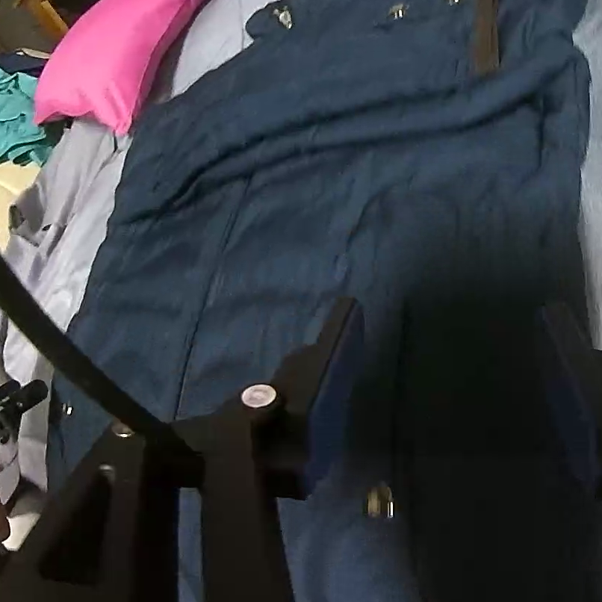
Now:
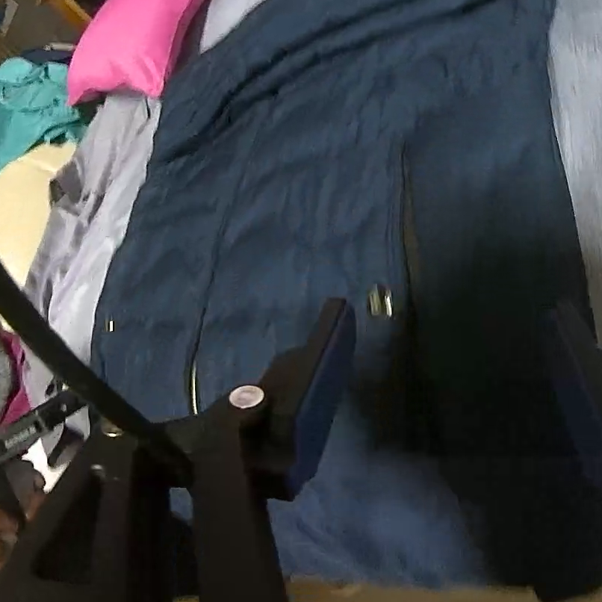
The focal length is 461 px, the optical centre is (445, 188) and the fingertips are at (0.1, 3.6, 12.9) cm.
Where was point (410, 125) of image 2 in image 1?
[410, 278]
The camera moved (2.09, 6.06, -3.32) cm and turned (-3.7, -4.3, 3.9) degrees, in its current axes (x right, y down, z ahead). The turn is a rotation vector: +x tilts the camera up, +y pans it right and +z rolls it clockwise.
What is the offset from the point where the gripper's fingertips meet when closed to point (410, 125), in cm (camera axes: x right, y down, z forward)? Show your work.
Match in image 1: (410, 278)
Lens distortion: small
Corrected for the turn = (410, 278) rotated by (3.7, 4.3, -3.9) degrees = (450, 248)
Disparity in y = 248 - 125 = 123 px
Pixels from centre = 248 - 188 = 60 px
Depth = (focal length * move down - pixels from centre * move ahead) / disparity = (461 * 6.06 - 60 * (-3.32)) / 123 = (2793.66 - (-199.2)) / 123 = 2992.86 / 123 = 24.3 cm
Right of the camera = (x - centre x) * depth / focal length = (410 - 445) * 24.3 / 461 = -1.8 cm
Down from the camera = (y - centre y) * depth / focal length = (125 - 188) * 24.3 / 461 = -3.3 cm
Offset = (right, down, depth) - fingertips = (-1.8, -3.3, 24.3) - (0.1, 3.6, 12.9) = (-1.9, -6.9, 11.4) cm
Is that point where the fingertips would close? no
